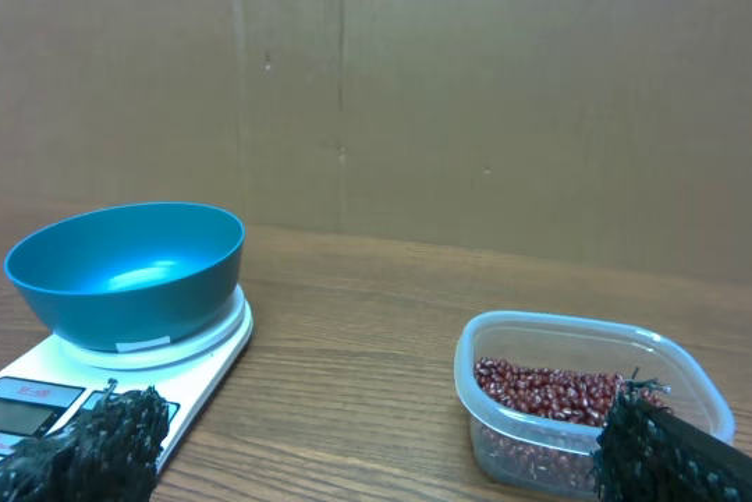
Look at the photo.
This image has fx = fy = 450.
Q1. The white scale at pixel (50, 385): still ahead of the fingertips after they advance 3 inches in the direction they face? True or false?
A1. true

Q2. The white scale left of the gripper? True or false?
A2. true

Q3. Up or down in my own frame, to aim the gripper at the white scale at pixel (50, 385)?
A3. down

